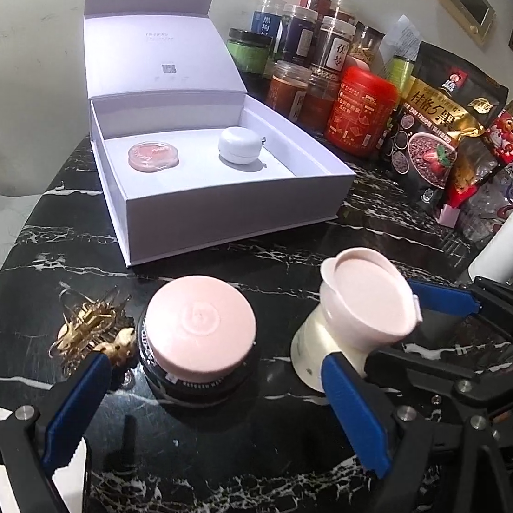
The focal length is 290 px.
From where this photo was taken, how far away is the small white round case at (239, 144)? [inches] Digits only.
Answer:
11.7
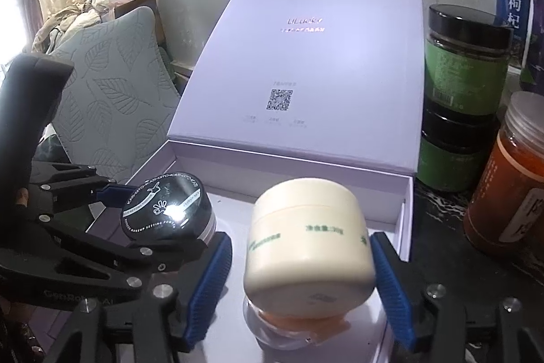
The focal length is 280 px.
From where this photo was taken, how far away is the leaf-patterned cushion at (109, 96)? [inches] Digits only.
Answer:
25.1
